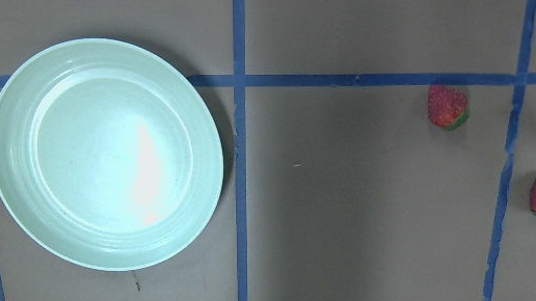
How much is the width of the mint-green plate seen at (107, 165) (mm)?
Maybe 197 millimetres.
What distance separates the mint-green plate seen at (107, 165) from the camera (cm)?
Estimated at 42.9 centimetres.
